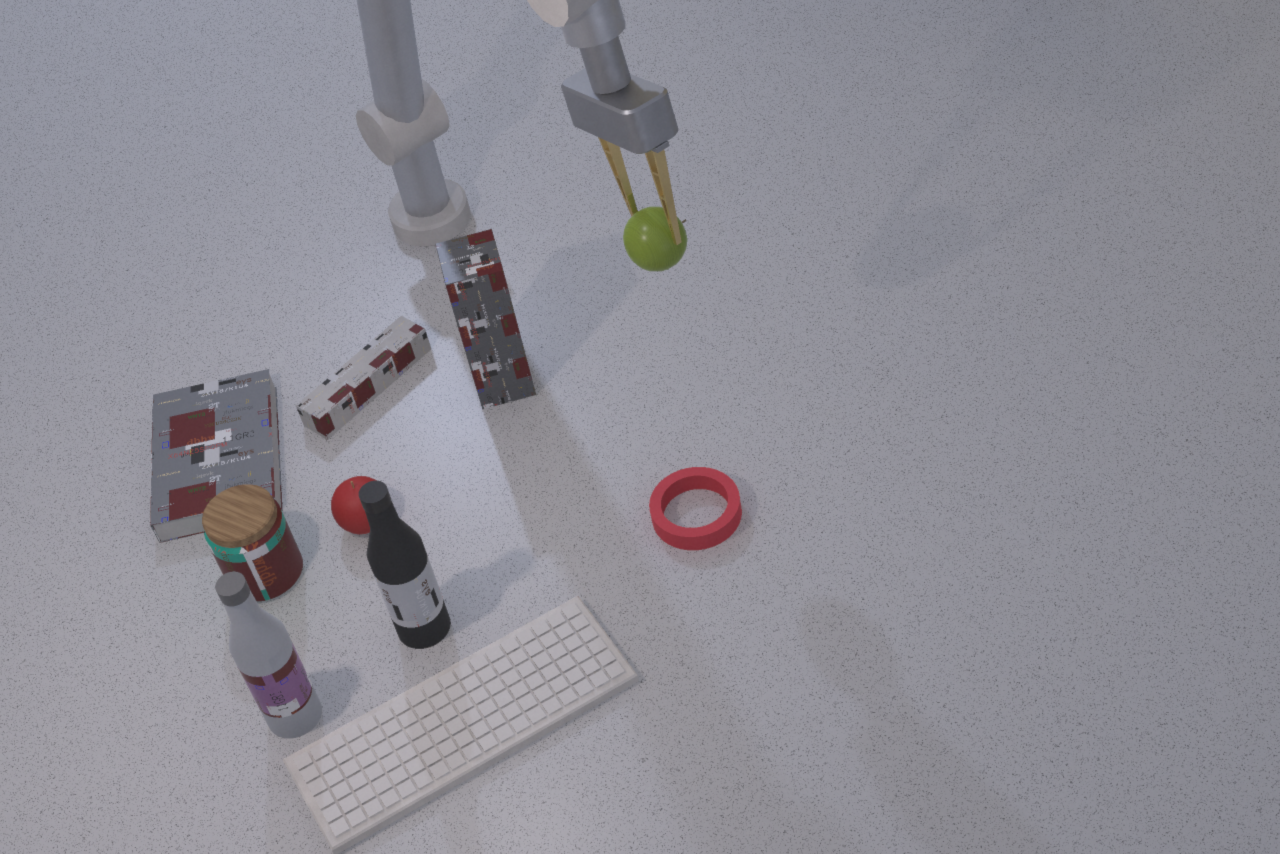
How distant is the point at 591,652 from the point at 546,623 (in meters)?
0.064

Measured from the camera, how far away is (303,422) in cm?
227.4

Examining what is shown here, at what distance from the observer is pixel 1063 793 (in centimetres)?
179.9

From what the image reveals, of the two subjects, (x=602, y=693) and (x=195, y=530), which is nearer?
(x=602, y=693)

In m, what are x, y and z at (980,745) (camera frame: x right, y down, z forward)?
(0.339, 0.317, 1.847)

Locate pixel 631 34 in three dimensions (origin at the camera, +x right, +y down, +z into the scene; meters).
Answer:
(-0.013, -0.577, 2.732)

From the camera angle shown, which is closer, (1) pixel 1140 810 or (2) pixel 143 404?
(1) pixel 1140 810

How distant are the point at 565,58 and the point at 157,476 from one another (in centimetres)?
91.0

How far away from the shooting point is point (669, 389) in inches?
88.04

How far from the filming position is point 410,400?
2285mm

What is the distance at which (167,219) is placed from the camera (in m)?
2.592

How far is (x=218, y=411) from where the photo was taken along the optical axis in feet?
7.451

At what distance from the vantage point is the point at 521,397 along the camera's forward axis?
88.88 inches

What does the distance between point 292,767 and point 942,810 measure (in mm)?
666

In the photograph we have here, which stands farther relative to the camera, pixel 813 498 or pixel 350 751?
pixel 813 498

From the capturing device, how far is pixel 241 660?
1871 millimetres

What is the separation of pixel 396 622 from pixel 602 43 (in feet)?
2.140

